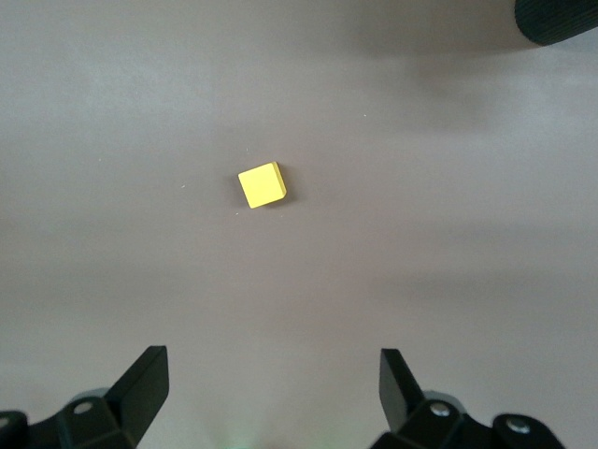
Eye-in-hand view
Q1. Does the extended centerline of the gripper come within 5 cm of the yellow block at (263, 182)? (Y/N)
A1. N.

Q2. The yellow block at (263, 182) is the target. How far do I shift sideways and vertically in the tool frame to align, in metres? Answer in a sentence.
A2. To line the gripper up with the yellow block at (263, 182) in its own frame, it should move 0.04 m to the left and 0.08 m up.

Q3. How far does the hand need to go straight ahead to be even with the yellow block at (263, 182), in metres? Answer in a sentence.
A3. Measured along the approach axis, the fingertips are short of the yellow block at (263, 182) by 0.32 m.

